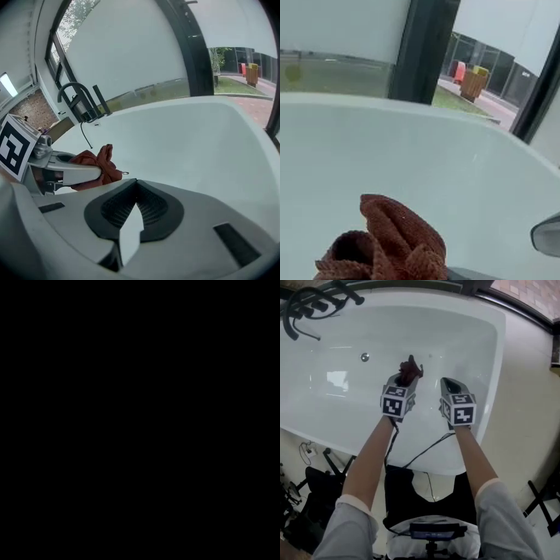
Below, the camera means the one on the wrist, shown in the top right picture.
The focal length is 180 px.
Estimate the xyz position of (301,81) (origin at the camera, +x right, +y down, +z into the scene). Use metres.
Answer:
(-0.452, -0.246, 0.646)

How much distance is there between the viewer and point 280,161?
9.87 inches

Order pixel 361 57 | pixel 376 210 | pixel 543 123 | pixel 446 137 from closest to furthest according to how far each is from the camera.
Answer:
pixel 376 210 < pixel 446 137 < pixel 361 57 < pixel 543 123

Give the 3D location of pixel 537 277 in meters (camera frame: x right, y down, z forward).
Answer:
(0.202, 0.214, 0.220)

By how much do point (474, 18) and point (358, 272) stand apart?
3.054 ft

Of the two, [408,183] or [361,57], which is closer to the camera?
[408,183]

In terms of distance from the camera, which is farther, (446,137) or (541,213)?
(446,137)

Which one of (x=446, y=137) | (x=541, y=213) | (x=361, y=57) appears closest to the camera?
(x=541, y=213)

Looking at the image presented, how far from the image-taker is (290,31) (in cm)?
55.0

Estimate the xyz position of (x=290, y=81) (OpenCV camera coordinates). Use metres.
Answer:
(-0.493, -0.250, 0.630)

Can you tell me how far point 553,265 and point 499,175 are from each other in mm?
195

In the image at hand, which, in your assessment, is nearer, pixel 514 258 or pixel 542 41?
pixel 514 258

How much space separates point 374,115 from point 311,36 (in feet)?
1.801

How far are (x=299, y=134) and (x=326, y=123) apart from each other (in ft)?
0.152

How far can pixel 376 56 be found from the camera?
2.321 ft

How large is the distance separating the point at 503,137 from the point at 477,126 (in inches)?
2.38

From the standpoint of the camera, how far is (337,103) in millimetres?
275

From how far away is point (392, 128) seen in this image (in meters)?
0.314

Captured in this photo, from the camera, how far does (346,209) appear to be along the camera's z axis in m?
0.313

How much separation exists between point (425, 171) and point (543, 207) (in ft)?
0.742

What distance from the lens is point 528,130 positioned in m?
1.130

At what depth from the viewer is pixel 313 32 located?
1.919 ft

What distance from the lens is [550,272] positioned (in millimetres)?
207
